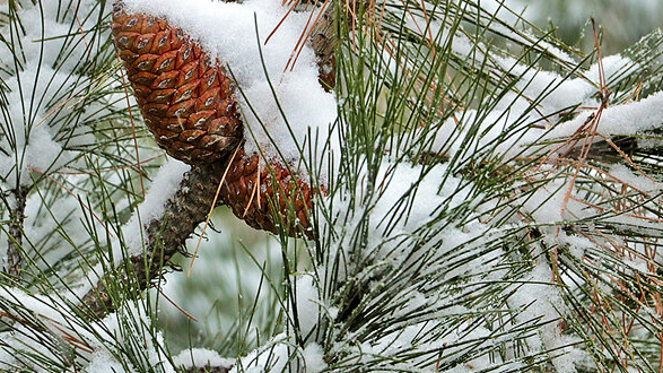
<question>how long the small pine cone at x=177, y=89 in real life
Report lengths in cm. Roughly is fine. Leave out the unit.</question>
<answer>7</answer>
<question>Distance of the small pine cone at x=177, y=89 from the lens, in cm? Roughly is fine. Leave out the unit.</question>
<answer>60</answer>
